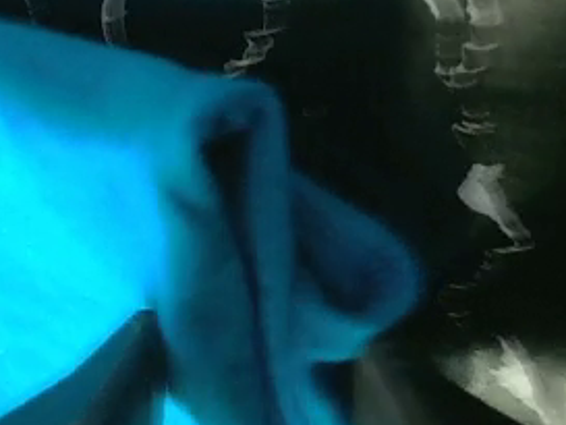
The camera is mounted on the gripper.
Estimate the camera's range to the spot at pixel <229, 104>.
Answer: Estimated at 116 mm.
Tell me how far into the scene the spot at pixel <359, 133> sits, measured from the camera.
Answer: Somewhere near 124 mm.
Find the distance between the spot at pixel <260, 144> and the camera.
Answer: Around 120 mm.
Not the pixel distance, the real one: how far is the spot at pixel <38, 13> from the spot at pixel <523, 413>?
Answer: About 121 mm, straight-line.
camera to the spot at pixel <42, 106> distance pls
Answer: Looks like 131 mm.
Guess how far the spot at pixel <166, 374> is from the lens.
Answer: 139 mm or so.
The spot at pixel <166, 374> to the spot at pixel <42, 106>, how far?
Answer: 49 mm or so.
